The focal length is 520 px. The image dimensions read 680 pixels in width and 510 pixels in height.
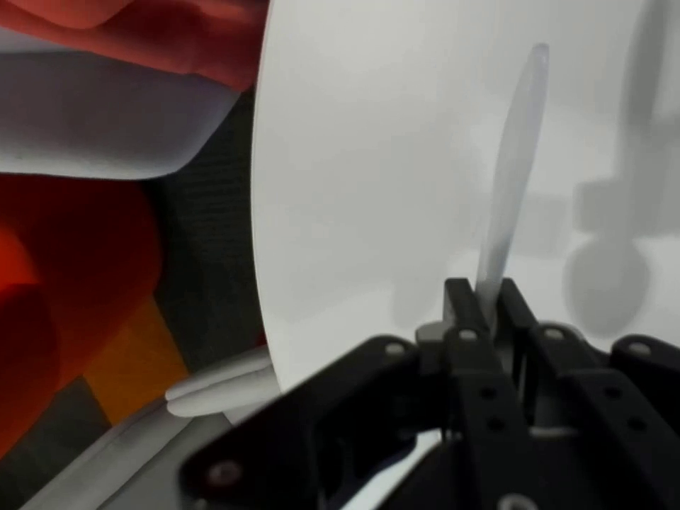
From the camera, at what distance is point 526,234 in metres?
0.23

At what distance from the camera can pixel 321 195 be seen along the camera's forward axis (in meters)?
0.27

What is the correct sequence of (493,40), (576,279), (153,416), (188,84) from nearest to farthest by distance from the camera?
(493,40)
(576,279)
(188,84)
(153,416)

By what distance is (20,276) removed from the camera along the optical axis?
84.4 centimetres

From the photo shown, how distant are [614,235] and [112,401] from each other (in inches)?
65.18

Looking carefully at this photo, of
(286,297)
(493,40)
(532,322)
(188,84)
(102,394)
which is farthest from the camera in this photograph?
(102,394)

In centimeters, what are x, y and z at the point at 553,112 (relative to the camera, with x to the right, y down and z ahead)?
(8.6, -5.7, 20.2)

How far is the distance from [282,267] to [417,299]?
0.09 metres

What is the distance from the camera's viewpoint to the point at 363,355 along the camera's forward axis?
11.8 centimetres

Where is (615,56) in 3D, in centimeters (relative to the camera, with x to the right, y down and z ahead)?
(10.1, -7.3, 18.4)

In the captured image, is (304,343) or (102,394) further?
(102,394)

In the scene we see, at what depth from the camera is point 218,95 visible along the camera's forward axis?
514 millimetres

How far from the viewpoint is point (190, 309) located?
1.33 m

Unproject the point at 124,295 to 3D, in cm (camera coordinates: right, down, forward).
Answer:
(-43.0, 8.1, 108.4)

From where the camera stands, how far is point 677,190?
0.19 meters

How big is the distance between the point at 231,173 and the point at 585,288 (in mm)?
938

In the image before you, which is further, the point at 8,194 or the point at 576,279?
the point at 8,194

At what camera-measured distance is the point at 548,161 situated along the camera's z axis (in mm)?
212

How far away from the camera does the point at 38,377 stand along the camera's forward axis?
0.85 metres

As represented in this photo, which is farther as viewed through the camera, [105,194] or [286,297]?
[105,194]

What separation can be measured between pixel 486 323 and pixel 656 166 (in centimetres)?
10.8

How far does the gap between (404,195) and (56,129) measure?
0.29 metres

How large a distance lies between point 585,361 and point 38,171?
0.42 meters
